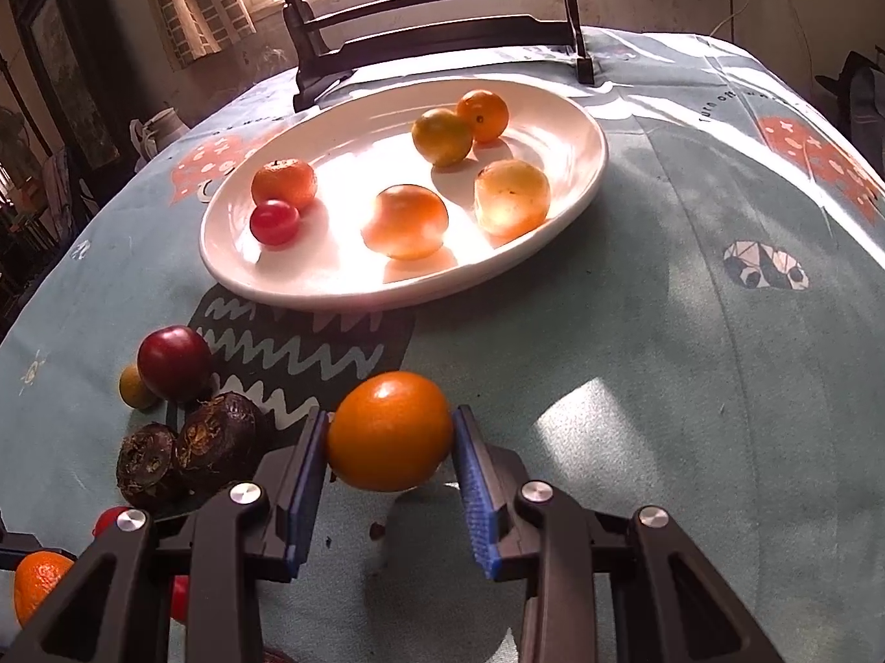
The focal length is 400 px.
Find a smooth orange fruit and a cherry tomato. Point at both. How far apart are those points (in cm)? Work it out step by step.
Smooth orange fruit: pixel (389, 431), depth ≈ 10.2 cm
Cherry tomato: pixel (274, 222), depth ≈ 22.3 cm
Gap across the image ≈ 11.0 cm
Depth gap = 22.3 - 10.2 = 12.1 cm
Distance = sqrt(gap across the image^2 + depth gap^2) = sqrt(11.0^2 + 12.1^2) = 16.4 cm
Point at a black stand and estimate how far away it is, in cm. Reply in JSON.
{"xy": [430, 33], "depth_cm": 39.7}
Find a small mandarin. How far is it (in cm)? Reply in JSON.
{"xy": [284, 183], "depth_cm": 23.6}
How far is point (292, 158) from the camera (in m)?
0.302
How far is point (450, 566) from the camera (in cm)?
10.8
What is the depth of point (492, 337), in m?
0.159
